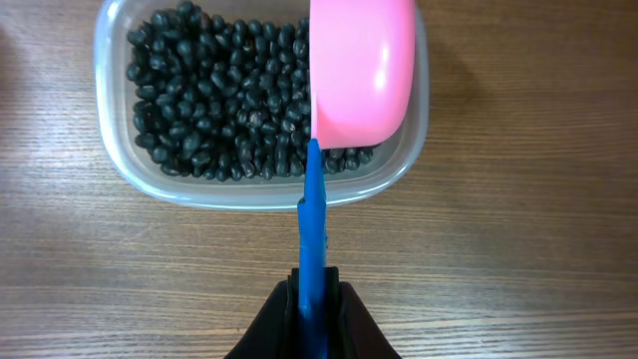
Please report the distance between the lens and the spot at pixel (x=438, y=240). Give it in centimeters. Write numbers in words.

twenty-four centimetres

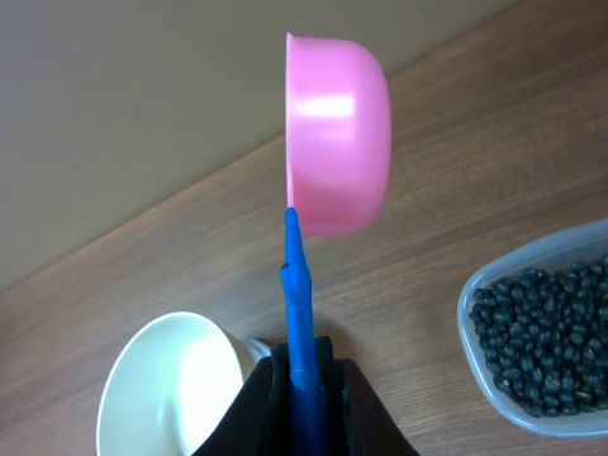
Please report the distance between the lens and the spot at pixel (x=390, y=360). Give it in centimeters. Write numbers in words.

thirty-seven centimetres

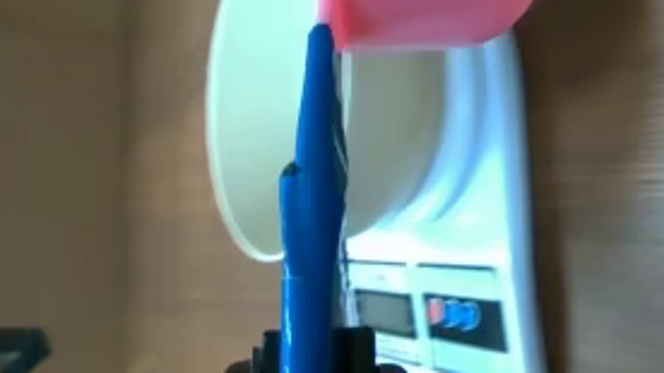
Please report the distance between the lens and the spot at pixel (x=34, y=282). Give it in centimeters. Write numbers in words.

one hundred five centimetres

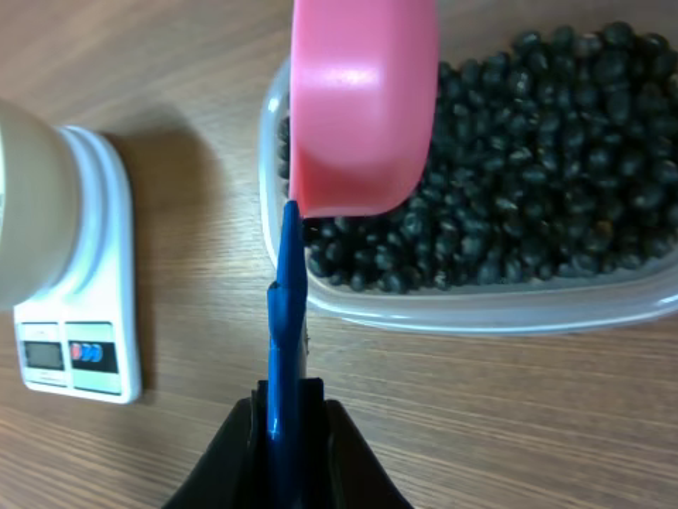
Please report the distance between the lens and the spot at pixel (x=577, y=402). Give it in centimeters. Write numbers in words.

twenty centimetres

